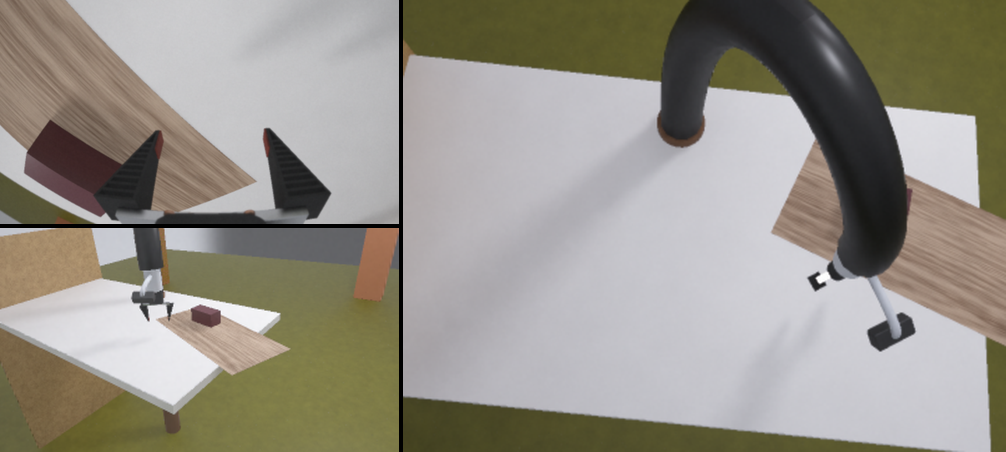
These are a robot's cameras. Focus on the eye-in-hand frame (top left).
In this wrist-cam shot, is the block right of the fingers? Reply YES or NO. NO
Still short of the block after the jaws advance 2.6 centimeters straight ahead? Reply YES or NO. NO
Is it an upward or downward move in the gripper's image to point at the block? down
